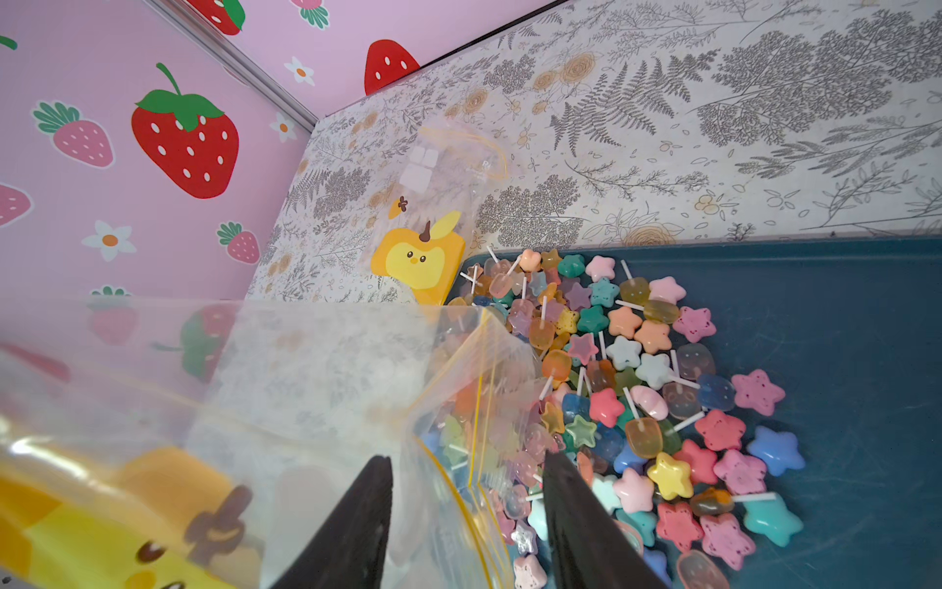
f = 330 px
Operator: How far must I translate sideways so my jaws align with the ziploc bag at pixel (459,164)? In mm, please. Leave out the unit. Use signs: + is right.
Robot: -12
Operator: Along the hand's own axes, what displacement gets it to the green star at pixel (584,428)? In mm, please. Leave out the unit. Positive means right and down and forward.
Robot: [83, 99, 106]
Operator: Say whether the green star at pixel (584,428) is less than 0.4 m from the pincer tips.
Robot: yes
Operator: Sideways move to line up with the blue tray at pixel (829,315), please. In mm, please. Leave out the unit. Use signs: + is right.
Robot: 217
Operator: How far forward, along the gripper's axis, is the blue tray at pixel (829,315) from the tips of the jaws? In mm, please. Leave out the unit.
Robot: 109
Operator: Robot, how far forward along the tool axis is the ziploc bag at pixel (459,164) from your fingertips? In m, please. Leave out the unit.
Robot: 0.40
